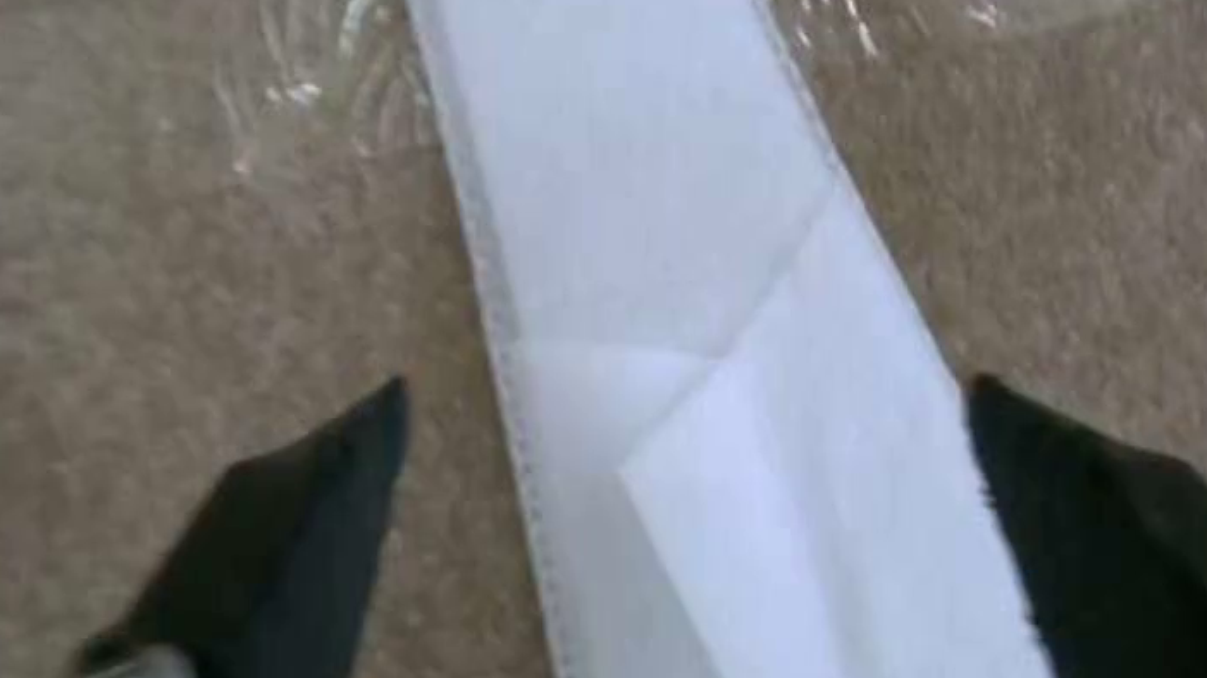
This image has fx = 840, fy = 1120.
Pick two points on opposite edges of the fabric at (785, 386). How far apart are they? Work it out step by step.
Actual size ~ 10.0 cm
Opposite edges: (518, 471), (931, 341)
Size in pixels = sqrt((931 - 518)**2 + (471 - 341)**2) = 433 px
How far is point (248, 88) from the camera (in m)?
0.19
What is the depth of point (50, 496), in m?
0.17
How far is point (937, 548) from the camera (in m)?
0.19
